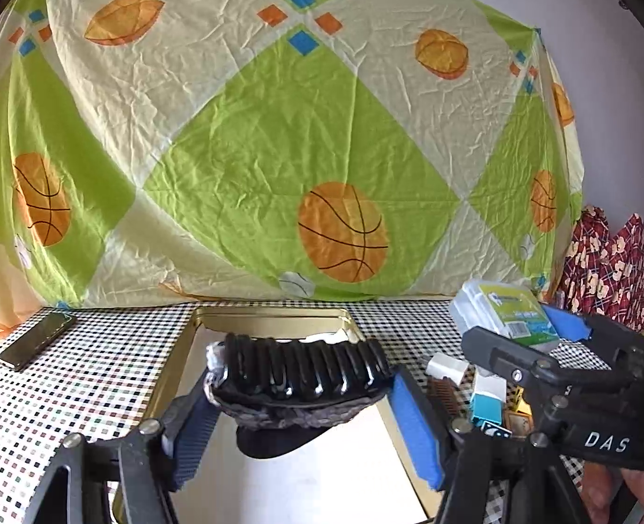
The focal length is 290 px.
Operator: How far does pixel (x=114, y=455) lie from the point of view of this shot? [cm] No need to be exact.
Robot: 5 cm
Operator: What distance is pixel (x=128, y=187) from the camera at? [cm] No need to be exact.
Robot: 35 cm
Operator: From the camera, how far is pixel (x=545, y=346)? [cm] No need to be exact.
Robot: 13 cm
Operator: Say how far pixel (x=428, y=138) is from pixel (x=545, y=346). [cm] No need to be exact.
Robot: 41 cm
